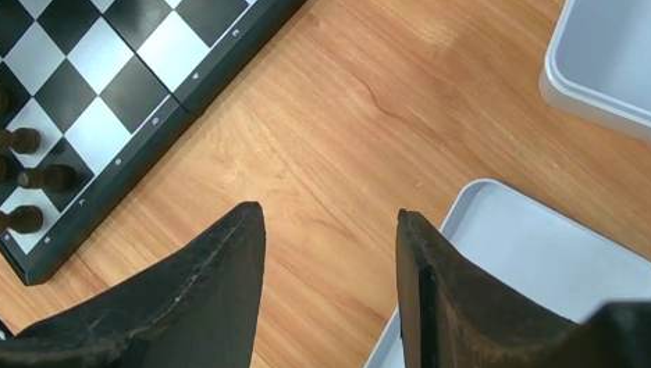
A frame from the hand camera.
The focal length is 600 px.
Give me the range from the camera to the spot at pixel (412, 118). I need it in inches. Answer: 11.8
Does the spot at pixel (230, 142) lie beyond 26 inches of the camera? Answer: no
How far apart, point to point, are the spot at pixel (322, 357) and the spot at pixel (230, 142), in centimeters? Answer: 12.4
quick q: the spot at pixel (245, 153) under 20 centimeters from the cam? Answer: no
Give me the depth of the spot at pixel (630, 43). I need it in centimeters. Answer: 26.7
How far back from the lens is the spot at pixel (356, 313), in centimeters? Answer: 31.0
